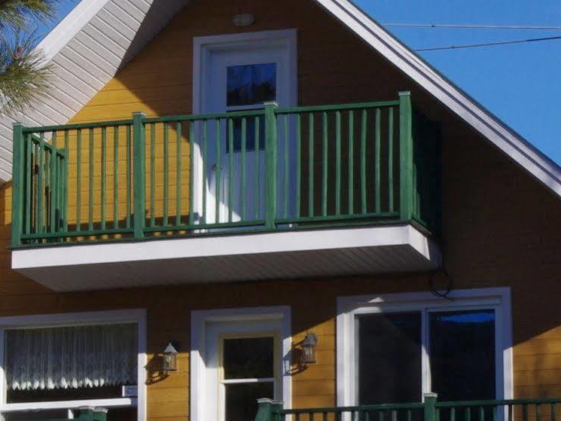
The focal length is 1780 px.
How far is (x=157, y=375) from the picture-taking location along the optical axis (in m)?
17.0

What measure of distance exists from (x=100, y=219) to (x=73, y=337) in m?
1.40

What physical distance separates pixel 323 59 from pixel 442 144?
157cm

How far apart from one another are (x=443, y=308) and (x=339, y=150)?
180 cm

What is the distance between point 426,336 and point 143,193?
2899 mm

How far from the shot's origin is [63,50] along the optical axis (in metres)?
17.0

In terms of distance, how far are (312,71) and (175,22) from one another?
5.14 ft

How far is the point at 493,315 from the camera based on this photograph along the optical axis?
53.3 ft

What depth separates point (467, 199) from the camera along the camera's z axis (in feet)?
54.3

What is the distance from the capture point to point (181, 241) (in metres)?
16.1

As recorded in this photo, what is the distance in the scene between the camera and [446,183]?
54.7 ft

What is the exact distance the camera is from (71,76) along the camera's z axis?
690 inches

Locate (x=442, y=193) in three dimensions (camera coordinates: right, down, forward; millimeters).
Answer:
(1514, -163, 16634)

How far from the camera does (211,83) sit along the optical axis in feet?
58.6

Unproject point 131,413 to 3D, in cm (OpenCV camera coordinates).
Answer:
(-143, 195, 1710)

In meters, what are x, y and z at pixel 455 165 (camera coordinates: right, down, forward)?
(1.64, -0.42, 16.69)

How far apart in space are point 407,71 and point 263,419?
355 centimetres

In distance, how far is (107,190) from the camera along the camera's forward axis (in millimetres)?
17527
